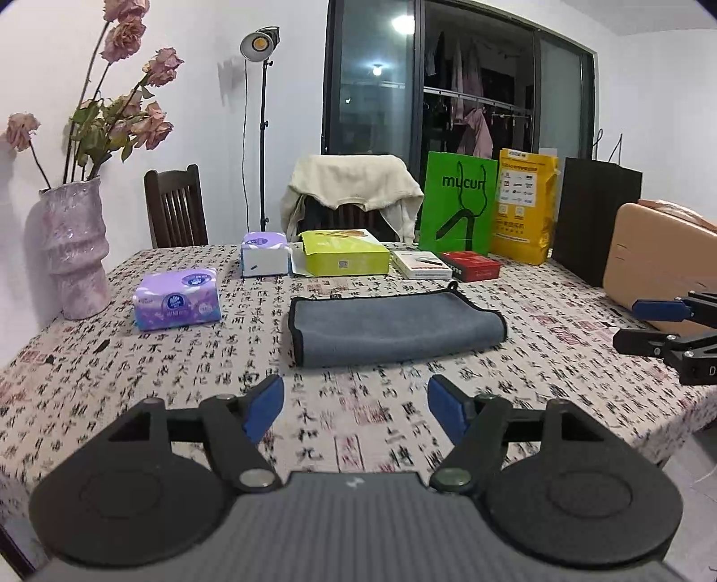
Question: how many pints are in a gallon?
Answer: there are 8 pints in a gallon.

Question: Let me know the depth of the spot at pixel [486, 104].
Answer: 2773 millimetres

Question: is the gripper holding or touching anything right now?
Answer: nothing, it's open and empty

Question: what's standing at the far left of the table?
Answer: it's a pinkish textured vase with dried-looking pink flowers in it.

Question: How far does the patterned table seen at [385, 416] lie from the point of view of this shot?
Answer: 327 millimetres

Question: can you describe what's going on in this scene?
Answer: a robot gripper is facing a big table with a speckled floral-looking cover in a white-walled room. there's a folded grey cloth in the middle, with tissue packs, boxes, bags and a vase of flowers around it. behind the table are chairs, a floor lamp and a window with clothes hanging beyond it.

